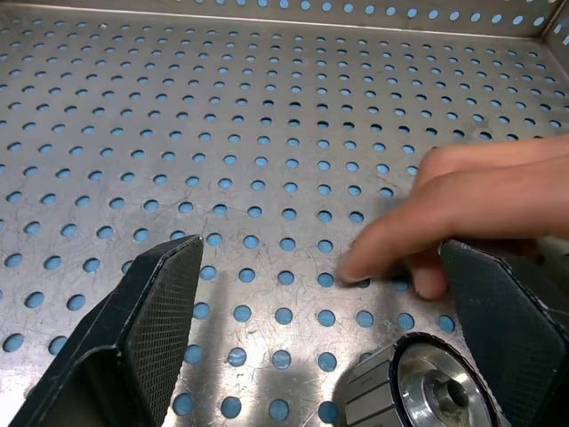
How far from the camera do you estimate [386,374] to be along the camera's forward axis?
0.09 metres

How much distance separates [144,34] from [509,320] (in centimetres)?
27.4

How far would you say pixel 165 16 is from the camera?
0.861ft

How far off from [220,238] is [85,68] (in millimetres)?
158

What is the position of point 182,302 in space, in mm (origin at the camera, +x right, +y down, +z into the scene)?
(-25, 22, 86)

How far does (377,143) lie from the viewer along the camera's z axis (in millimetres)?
196

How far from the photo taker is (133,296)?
0.07 meters

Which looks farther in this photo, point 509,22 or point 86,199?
point 509,22

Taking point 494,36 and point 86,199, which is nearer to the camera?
point 86,199

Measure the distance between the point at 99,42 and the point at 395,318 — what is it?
0.26 meters

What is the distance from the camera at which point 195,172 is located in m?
0.17

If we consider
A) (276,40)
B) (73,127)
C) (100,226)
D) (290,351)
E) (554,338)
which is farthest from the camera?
(276,40)

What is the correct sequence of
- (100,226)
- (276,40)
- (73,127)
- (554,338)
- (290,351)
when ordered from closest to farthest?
(554,338), (290,351), (100,226), (73,127), (276,40)

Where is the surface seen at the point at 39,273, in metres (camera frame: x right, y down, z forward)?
(-0.098, 0.024, 0.139)

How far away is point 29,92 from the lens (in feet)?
0.67

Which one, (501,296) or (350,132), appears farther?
(350,132)

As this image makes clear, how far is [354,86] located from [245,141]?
8.6 cm

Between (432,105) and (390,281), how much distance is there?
0.426 ft

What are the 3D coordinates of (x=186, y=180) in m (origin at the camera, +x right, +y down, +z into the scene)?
(-0.047, -0.017, 0.172)

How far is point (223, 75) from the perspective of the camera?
224 mm

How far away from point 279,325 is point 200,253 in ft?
0.17

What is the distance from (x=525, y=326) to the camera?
0.218ft

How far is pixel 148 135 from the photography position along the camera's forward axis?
0.624 feet
